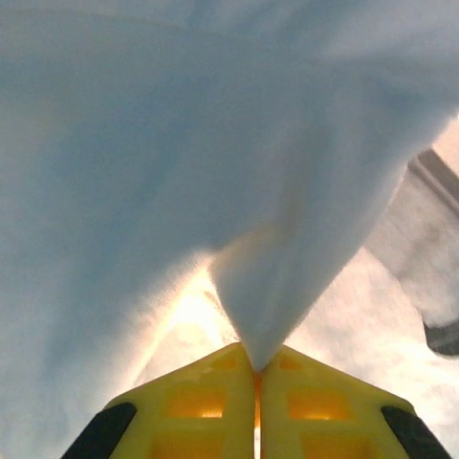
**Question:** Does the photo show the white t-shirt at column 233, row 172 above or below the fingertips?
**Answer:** above

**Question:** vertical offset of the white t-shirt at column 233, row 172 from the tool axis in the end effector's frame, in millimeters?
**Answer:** 35 up

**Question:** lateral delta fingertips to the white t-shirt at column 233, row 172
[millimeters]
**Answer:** 8 to the left

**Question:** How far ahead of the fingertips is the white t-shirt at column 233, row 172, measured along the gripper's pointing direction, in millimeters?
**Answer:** 45

